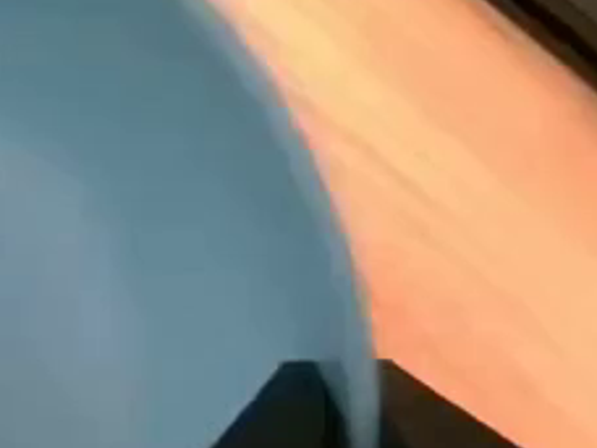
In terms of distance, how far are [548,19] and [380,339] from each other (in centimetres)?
7.4

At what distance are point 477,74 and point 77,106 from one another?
0.088 metres

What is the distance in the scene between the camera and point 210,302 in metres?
0.124

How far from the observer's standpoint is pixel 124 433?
5.22 inches

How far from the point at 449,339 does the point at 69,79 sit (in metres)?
0.092

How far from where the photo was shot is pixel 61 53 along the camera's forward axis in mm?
124

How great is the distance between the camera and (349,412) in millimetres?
99

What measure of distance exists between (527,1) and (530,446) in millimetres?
90

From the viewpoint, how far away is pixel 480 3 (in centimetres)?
18.2

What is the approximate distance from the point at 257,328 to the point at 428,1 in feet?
0.309

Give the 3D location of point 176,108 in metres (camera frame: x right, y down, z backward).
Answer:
(-0.017, -0.016, -0.120)

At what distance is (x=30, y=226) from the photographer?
13.5 centimetres

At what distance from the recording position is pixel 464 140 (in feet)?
0.582

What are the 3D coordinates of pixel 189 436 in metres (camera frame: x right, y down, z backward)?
(-0.017, 0.032, -0.128)

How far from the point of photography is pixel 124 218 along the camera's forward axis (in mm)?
131

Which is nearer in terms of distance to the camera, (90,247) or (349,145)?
(90,247)

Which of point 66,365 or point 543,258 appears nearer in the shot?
point 66,365

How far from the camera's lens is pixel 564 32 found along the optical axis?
0.177m

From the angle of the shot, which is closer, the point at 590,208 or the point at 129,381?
the point at 129,381

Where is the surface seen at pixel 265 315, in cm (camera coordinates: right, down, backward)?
(-0.5, 1.3, -11.8)
